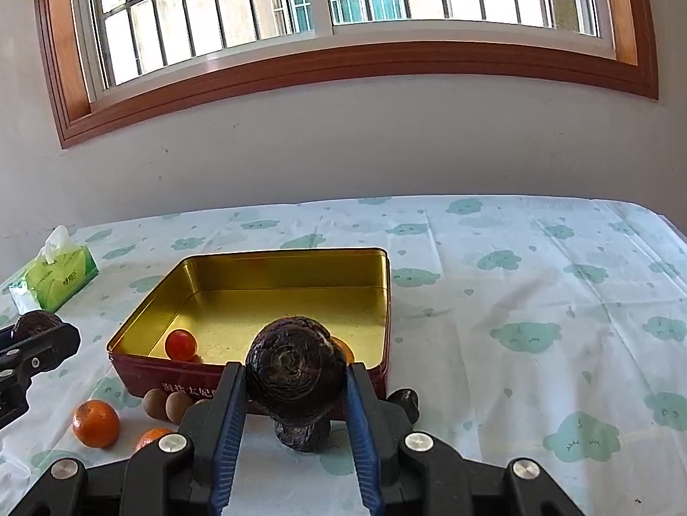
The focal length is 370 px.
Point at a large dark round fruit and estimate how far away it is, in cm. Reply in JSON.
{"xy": [295, 365], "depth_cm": 10.9}
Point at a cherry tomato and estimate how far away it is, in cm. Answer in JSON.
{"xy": [179, 344], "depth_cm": 32.8}
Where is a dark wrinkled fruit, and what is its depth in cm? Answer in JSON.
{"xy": [308, 438], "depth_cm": 22.3}
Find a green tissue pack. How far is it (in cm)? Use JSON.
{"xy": [63, 266], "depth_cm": 49.4}
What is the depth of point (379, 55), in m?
0.595
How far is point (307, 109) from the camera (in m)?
0.694
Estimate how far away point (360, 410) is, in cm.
8.8
